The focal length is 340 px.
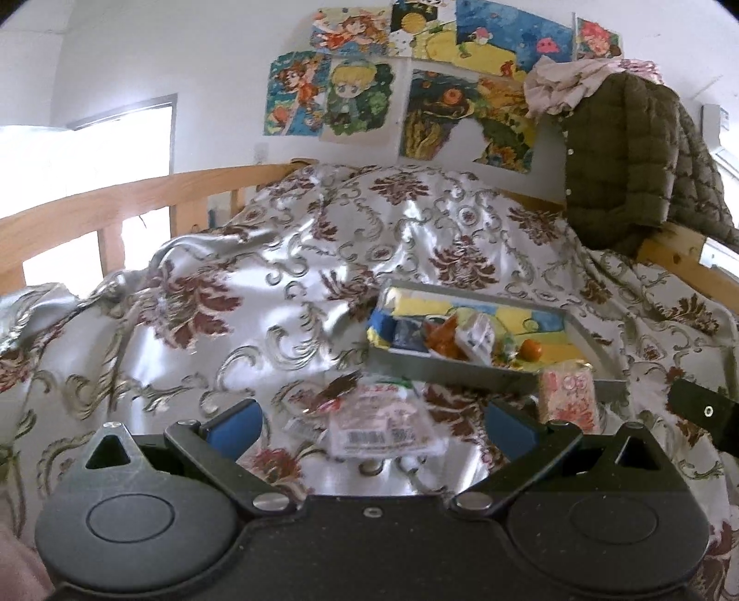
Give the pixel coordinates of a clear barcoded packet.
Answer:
(378, 423)

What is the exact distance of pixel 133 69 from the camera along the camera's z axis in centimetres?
106.9

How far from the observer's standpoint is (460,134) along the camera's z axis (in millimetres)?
1175

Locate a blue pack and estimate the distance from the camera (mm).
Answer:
[406, 334], 439 mm

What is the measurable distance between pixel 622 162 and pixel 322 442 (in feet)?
3.517

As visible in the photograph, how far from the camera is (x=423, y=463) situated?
0.271 meters

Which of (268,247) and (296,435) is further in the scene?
(268,247)

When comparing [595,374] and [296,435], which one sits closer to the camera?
[296,435]

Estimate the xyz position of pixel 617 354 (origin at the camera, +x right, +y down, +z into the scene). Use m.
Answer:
(0.397, 0.058, 0.460)

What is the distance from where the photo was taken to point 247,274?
41.6cm

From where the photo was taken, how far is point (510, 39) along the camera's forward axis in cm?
96.1

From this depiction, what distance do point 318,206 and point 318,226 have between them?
49mm

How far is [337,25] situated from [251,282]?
4.152 ft

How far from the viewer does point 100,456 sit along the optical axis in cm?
6.5

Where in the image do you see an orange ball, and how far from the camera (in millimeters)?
[530,349], 459 millimeters

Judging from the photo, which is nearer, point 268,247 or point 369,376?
point 369,376

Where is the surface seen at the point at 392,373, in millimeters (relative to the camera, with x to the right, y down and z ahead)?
(22, 62, 396)

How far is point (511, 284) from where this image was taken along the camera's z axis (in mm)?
748

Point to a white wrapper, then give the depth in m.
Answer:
[481, 335], 0.411 m

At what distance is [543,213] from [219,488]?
1291 mm

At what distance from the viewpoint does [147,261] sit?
0.426 m
